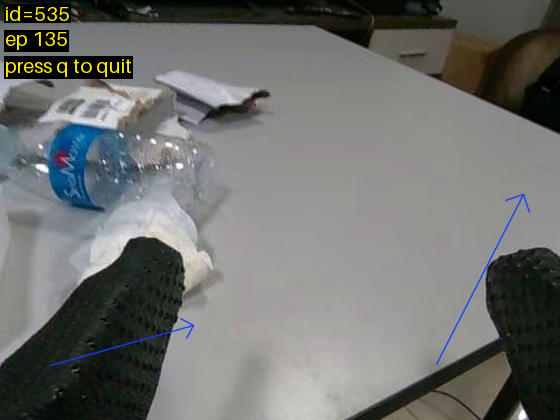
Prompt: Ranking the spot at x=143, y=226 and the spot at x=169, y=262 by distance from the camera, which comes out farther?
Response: the spot at x=143, y=226

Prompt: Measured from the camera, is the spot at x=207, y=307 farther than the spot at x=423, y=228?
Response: no

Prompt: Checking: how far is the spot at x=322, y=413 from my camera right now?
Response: 186 millimetres

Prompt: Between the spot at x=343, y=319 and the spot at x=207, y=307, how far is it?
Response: 69 millimetres

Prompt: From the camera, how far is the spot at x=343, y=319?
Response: 232 millimetres

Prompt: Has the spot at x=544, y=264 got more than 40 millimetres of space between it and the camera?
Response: yes

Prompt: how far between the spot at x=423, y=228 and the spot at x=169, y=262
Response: 249 millimetres

